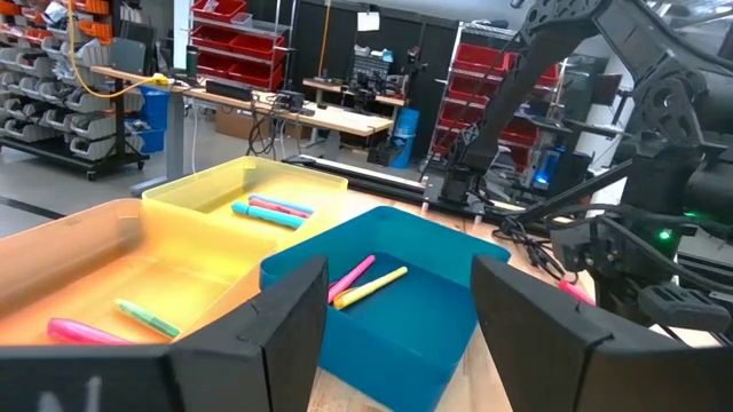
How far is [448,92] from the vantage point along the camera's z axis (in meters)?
4.567

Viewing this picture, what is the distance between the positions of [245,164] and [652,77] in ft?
1.826

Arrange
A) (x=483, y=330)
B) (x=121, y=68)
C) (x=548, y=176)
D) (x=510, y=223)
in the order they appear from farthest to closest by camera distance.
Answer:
(x=548, y=176)
(x=121, y=68)
(x=510, y=223)
(x=483, y=330)

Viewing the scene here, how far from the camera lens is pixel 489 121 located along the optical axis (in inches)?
25.61

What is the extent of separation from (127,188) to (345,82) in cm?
294.1

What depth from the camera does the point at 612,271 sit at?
1.223 feet

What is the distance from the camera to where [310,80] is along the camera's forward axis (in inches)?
182.45

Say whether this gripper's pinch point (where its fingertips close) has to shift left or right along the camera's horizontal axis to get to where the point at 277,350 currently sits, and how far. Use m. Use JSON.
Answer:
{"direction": "left", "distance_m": 0.026}

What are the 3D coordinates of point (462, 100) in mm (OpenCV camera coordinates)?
(1142, -1353, 4571)

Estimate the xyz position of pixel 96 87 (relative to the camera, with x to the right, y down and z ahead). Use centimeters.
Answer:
(-185.8, -83.1, 249.6)

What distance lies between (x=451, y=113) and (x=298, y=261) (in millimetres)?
4568

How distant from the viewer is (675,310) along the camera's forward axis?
30.1cm

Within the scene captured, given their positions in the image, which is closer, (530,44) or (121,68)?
(530,44)

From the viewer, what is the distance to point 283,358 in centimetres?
6.6

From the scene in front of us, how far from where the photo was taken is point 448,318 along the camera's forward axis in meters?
0.421

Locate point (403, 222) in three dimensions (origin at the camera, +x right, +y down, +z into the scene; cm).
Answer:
(4.7, 1.8, 51.9)

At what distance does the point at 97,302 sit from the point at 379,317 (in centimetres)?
27.0

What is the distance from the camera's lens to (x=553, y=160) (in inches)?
154.62

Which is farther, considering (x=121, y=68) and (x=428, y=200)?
(x=121, y=68)

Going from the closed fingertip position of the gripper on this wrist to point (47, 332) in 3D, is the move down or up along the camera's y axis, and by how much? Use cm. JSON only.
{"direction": "down", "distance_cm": 7.9}

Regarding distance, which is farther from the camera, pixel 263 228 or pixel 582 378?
pixel 263 228

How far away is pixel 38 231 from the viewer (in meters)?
0.311

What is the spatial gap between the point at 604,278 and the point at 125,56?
2.869 metres

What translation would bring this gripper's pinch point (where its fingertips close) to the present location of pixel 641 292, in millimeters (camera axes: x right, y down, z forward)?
(236, 56, 221)

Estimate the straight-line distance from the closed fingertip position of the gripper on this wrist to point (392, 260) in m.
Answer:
0.415

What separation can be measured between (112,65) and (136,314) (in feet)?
9.044

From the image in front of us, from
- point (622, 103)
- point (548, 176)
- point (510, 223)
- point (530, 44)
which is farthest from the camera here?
point (548, 176)
